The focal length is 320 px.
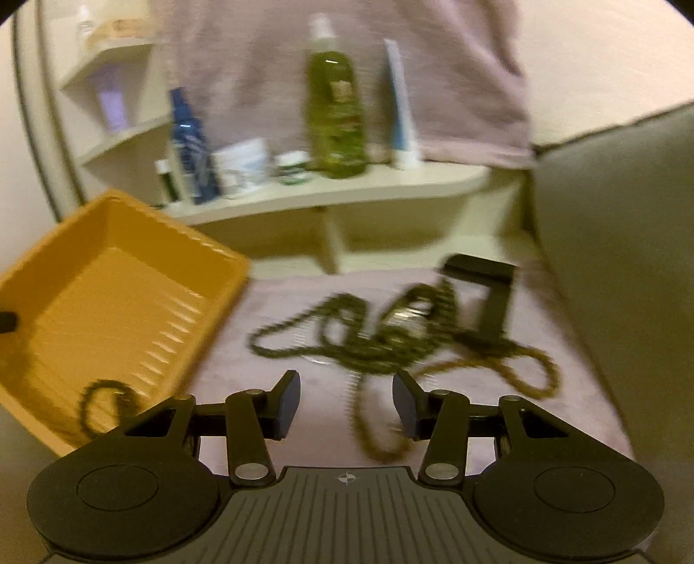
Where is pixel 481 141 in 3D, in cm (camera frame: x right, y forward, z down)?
(14.8, 30.1, -16.4)

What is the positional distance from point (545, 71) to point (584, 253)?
24.7 centimetres

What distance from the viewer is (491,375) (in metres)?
0.208

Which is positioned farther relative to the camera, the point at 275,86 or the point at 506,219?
the point at 506,219

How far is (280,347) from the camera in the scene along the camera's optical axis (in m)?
0.272

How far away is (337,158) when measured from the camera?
0.305m

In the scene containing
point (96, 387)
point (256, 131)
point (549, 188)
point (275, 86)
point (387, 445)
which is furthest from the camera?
point (256, 131)

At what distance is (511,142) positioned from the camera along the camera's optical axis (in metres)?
0.293

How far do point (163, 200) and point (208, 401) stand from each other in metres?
0.353

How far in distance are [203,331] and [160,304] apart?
10.3cm

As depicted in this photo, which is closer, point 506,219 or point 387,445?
point 387,445

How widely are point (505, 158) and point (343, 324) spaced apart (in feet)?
0.814

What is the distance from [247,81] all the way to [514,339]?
0.381 metres

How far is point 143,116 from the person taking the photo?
0.350 meters

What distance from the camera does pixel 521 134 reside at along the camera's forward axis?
0.286m

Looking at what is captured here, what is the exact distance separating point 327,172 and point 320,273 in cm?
11.4

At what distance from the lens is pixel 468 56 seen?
24.7 centimetres

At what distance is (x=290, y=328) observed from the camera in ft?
0.950

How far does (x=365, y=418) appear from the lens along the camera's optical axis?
201 millimetres

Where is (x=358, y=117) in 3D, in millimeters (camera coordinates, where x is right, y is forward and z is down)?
(12, 287, -173)

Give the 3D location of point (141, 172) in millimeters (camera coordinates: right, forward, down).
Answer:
(-322, 411, -191)

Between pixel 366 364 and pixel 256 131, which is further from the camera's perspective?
pixel 256 131

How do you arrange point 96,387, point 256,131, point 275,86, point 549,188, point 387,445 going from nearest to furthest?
1. point 387,445
2. point 96,387
3. point 549,188
4. point 275,86
5. point 256,131
